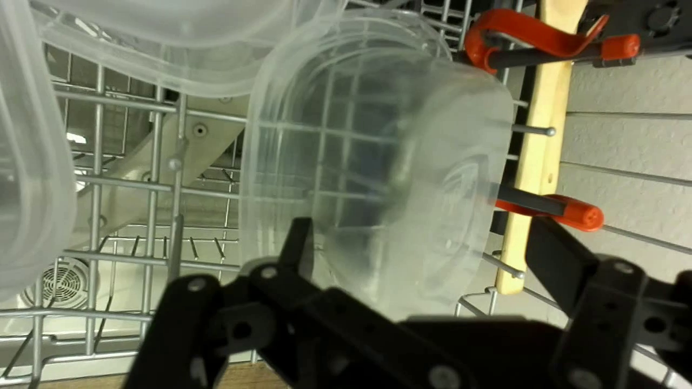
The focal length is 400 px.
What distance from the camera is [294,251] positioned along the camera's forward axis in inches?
5.04

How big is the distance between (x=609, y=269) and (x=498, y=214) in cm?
19.9

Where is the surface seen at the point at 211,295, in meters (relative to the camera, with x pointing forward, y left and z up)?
(0.103, 0.036, -0.026)

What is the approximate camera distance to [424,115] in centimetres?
15.7

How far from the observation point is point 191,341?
87 millimetres

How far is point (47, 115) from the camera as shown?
11.1 centimetres

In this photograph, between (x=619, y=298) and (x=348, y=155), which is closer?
(x=619, y=298)

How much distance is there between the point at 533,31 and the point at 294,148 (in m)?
0.136

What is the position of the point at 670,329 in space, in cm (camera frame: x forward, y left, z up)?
(11.3, -9.2, -3.8)

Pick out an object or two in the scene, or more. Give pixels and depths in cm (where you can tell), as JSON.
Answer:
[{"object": "red-tipped utensil", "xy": [584, 213], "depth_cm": 19.6}, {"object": "translucent plastic container", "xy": [454, 183]}, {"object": "pale wooden handle", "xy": [533, 152], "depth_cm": 29.3}]

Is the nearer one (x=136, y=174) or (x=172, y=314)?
(x=172, y=314)

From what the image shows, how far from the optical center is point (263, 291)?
0.353 ft

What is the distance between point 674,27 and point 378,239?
246 millimetres

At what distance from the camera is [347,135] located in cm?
16.4

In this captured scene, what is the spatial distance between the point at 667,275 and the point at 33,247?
1.490 ft

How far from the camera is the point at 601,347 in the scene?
0.078 metres

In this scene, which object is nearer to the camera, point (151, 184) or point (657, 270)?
point (151, 184)

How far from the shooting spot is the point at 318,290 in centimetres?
10.3
